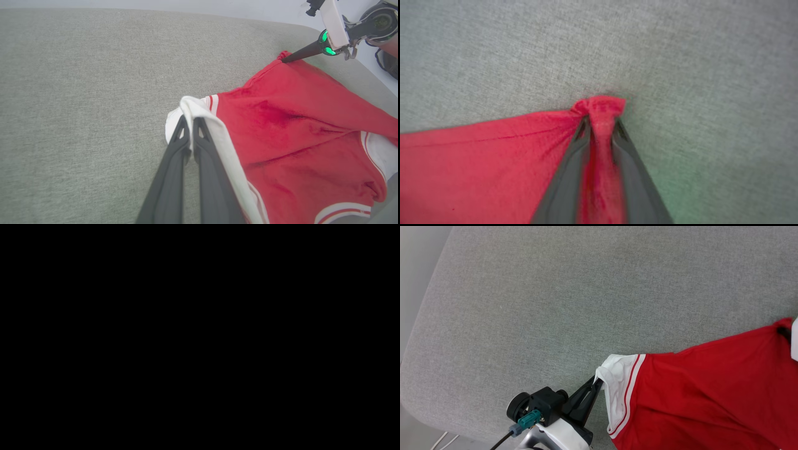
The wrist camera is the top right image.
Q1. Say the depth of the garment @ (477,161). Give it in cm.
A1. ~9.7 cm

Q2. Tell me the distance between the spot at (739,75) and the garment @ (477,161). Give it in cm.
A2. ~16.9 cm

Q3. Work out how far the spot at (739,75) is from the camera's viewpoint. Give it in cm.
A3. ~8.5 cm

